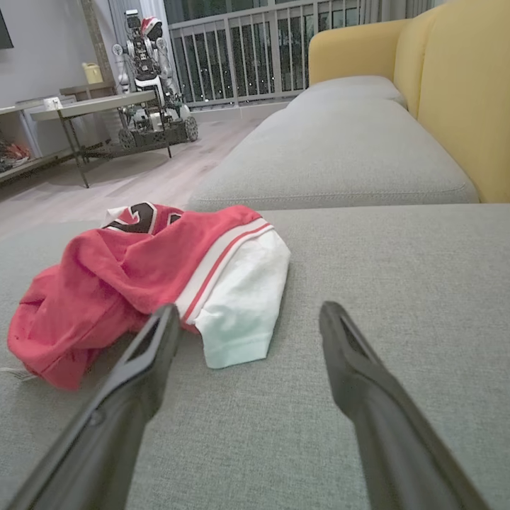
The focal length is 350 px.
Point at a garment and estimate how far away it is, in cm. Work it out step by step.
Pixel: (200, 261)
Endpoints: (17, 309), (286, 270)
Apparent size = sqrt((286 - 17)^2 + (309 - 270)^2) = 272 px
Real size ≈ 22.2 cm
Distance = focal length * real size / apparent size = 350 * 22.2 / 272 = 28.6 cm
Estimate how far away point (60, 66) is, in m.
3.00
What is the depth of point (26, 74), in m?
2.72
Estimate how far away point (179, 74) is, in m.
3.90
